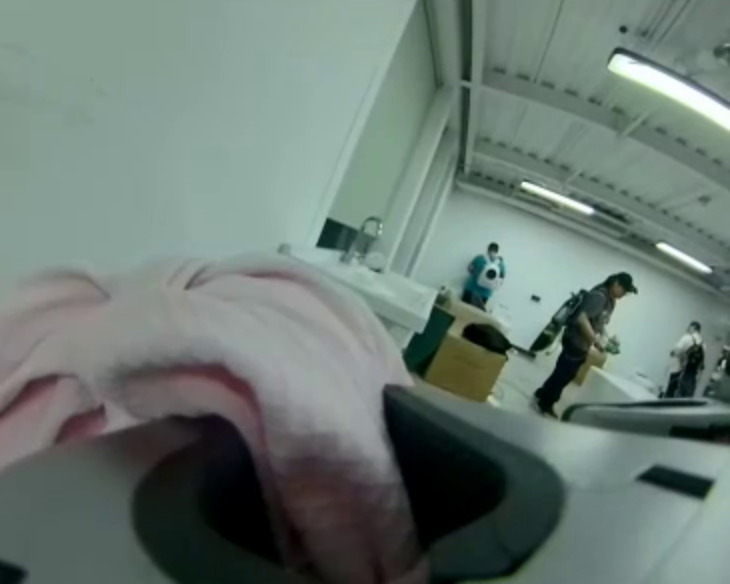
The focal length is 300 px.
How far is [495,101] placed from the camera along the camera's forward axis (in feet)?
7.913

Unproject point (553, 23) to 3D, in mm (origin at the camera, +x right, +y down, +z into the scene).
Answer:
(1270, -1681, 1323)

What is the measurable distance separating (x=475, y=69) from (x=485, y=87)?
0.218 m

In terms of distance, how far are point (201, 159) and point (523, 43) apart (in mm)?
2411

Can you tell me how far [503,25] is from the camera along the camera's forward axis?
1520 mm

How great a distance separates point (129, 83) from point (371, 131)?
1.299m

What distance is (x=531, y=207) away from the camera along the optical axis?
3.409 metres

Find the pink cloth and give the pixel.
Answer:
(173, 351)

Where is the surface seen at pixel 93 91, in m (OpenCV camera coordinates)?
(-0.369, -0.258, 0.261)

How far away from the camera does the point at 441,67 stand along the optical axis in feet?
6.295

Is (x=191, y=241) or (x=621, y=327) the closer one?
(x=191, y=241)

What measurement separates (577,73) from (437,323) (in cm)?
217.7

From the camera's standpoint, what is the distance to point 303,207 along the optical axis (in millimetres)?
893

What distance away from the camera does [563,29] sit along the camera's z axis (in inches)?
52.30

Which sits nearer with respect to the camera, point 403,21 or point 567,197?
point 403,21

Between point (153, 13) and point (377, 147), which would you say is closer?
point (153, 13)

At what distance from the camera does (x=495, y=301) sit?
12.010ft

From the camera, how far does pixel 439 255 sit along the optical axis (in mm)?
3711
